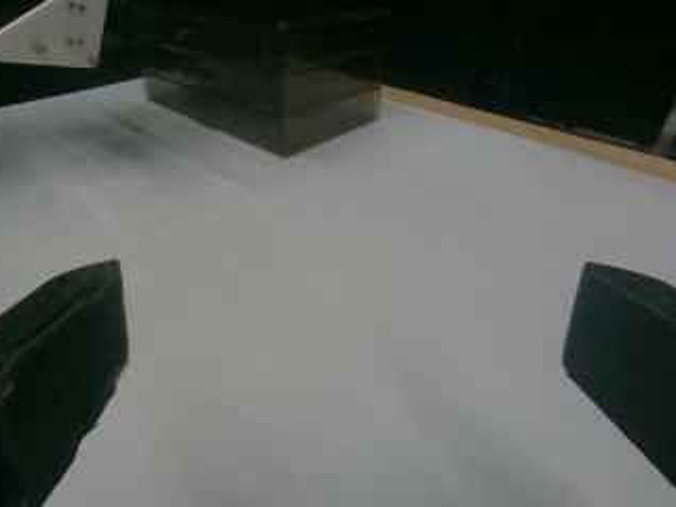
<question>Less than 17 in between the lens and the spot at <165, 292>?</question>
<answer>yes</answer>
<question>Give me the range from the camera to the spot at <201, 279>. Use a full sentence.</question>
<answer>From the viewpoint of this photo, the spot at <201, 279> is 25.7 cm away.</answer>
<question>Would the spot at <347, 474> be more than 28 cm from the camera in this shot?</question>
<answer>no</answer>
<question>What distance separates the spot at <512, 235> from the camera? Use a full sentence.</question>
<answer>The depth of the spot at <512, 235> is 30.7 cm.</answer>
